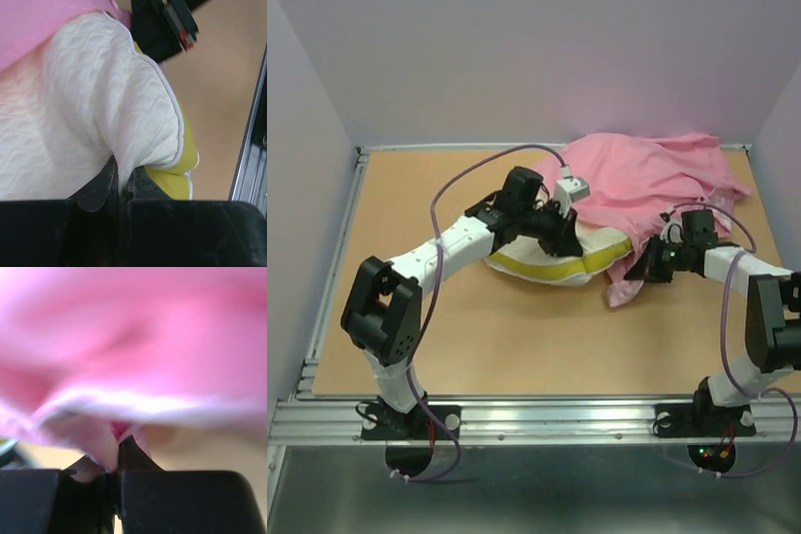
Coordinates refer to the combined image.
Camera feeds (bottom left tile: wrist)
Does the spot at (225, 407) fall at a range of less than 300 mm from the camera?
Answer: Yes
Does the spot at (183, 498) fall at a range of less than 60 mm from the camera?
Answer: Yes
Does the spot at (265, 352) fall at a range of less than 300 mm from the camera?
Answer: Yes
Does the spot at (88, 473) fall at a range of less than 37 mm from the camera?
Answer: No
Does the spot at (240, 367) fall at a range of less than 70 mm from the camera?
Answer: No
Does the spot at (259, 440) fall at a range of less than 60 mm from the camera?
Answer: No
